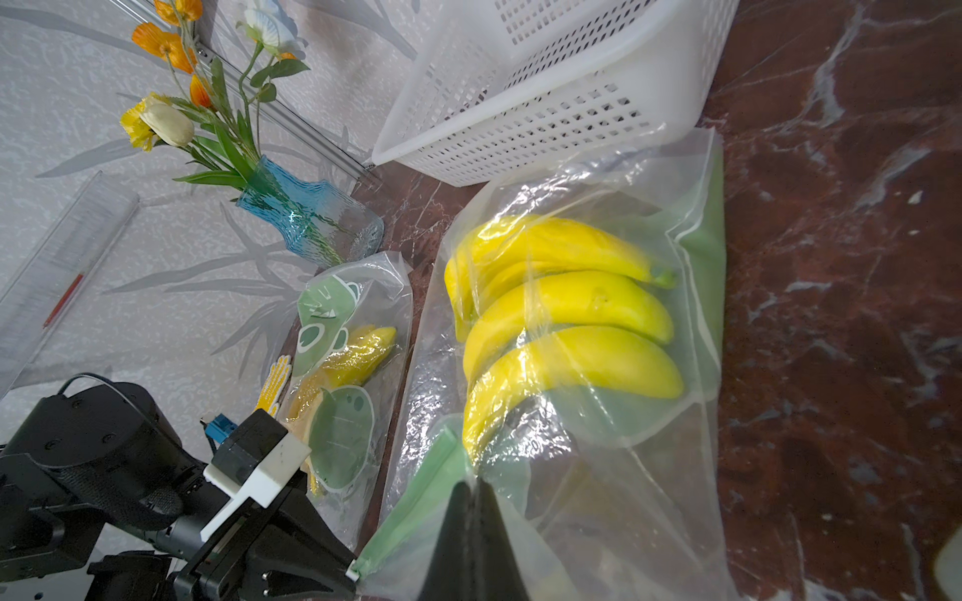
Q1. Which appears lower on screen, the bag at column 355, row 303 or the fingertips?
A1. the fingertips

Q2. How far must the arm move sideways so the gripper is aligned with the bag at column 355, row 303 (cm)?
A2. left by 14.6 centimeters

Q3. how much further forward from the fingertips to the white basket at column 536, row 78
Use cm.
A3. approx. 16.0 centimeters

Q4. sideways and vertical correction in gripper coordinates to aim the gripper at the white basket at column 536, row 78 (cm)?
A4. right by 3.5 centimeters / up by 10.8 centimeters

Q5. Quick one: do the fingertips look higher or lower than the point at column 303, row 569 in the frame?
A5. higher

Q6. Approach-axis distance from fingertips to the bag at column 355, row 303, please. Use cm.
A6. approx. 31.6 centimeters

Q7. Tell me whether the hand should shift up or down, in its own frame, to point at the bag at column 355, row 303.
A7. down

